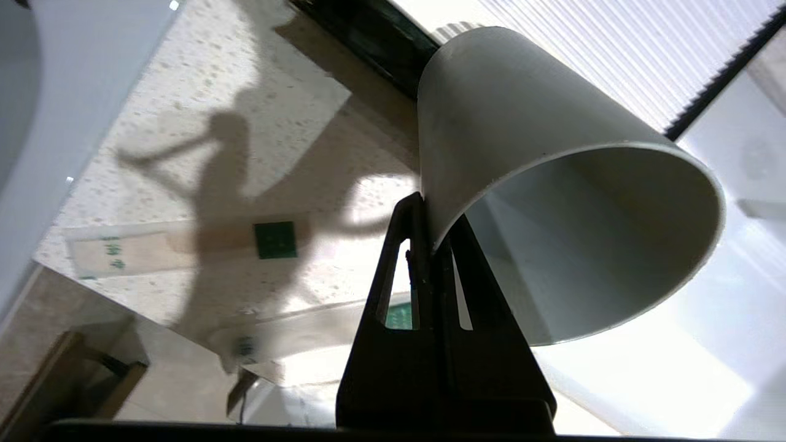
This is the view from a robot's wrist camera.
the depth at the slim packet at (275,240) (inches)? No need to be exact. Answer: Depth: 12 in.
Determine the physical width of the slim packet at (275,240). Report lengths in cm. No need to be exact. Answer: Looks like 3 cm.
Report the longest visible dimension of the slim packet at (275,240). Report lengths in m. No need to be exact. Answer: It comes to about 0.17 m.
